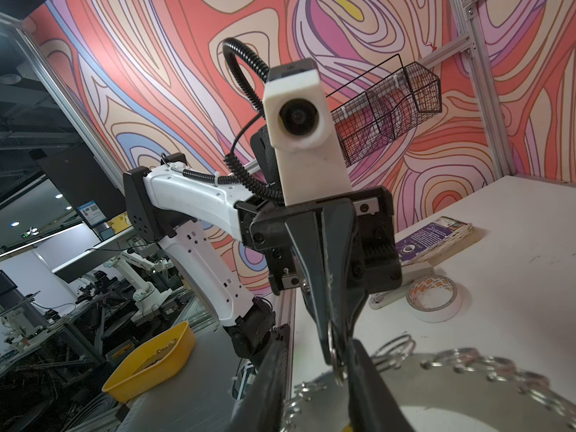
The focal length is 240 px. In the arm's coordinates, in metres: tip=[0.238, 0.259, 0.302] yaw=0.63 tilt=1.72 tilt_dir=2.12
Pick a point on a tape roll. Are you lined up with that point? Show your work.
Tape roll: at (433, 297)
Where the gripper would land if it went straight down: below the picture
Gap right in the picture ~ 0.124 m
Gap up in the picture ~ 0.313 m
Picture right, in the arm's axes = (cos(yaw), sin(yaw)) = (cos(0.63), sin(0.63)) = (0.808, 0.589)
Picture up, in the arm's axes = (-sin(yaw), cos(yaw)) = (-0.589, 0.808)
Move = gap right * picture right + gap up * picture up = 0.124 * (0.808, 0.589) + 0.313 * (-0.589, 0.808) = (-0.084, 0.326) m
New position = tip + move = (0.238, 0.259) + (-0.084, 0.326) = (0.154, 0.585) m
Length of the move = sqrt((-0.084)**2 + 0.326**2) = 0.337 m
Lined up (within 0.02 m)? 0.337 >= 0.02, so no
